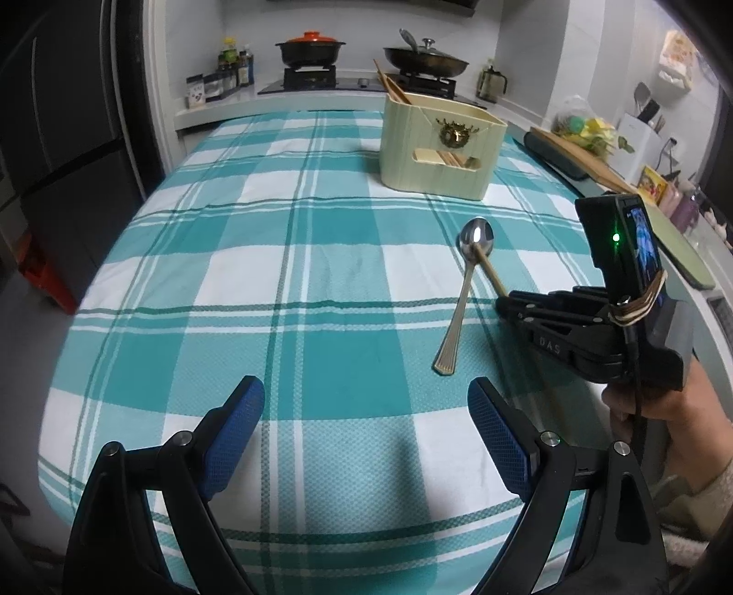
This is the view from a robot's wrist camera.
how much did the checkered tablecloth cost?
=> can't tell from the photo
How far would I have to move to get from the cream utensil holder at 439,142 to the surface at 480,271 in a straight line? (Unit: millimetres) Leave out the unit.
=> 172
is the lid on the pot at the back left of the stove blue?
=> no, it's orange-red
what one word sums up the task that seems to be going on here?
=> tidying
